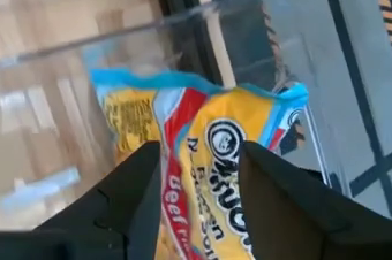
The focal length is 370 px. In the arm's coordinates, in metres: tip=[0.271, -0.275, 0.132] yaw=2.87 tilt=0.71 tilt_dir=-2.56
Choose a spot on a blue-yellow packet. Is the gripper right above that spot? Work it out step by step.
Blue-yellow packet: at (133, 115)
Where the gripper would land: (73, 154)
Offset right in the picture ≈ 0.021 m
Offset up in the picture ≈ 0.021 m
Picture right, in the arm's axes = (cos(yaw), sin(yaw)) = (cos(2.87), sin(2.87)) = (-0.963, 0.268)
Picture up, in the arm's axes = (-sin(yaw), cos(yaw)) = (-0.268, -0.963)
Move = offset right · picture right + offset up · picture up = 0.021 · (-0.963, 0.268) + 0.021 · (-0.268, -0.963) = (-0.026, -0.015) m
Goal = tip + move = (0.271, -0.275) + (-0.026, -0.015) = (0.245, -0.290) m
Distance to move = √((-0.026)² + (-0.015)²) = 0.030 m
Lined up (within 0.02 m)? 0.030 ≥ 0.02, so no
